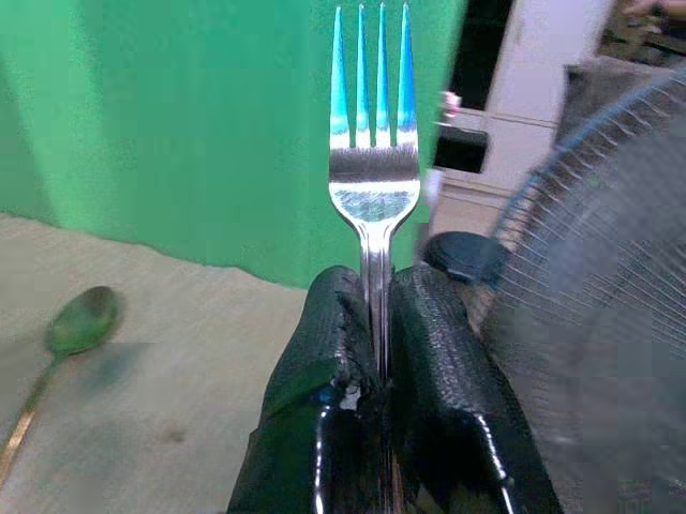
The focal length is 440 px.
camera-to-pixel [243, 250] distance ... 38.6 centimeters.
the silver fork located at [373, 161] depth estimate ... 12.2 centimeters.
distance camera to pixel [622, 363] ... 35.9 centimeters.
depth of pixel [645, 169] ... 30.9 centimeters.
